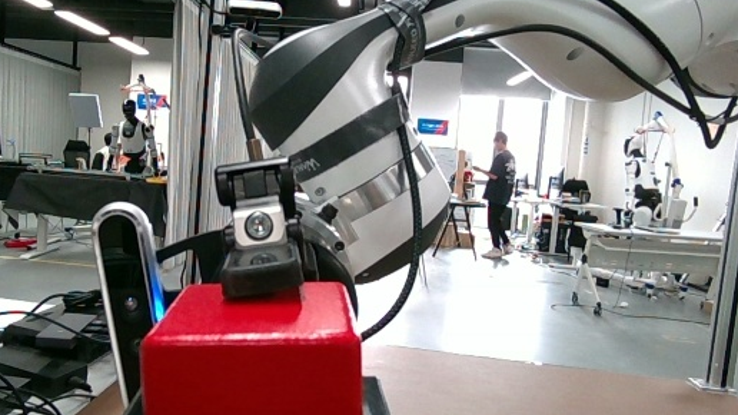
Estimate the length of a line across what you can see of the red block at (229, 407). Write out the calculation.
Physical size ≈ 4.7 cm
Edges: (143, 407), (362, 407)
Apparent size = 362 − 143 = 219 px
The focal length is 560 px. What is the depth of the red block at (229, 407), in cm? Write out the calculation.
Depth = focal length × physical size / apparent size = 560 × 4.7 / 219 = 12.0 cm
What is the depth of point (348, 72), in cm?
38.1
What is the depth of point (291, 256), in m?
0.148
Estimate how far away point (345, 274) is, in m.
0.329
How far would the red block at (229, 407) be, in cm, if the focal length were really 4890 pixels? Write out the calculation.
Depth = focal length × physical size / apparent size = 4890 × 4.7 / 219 = 104.9 cm
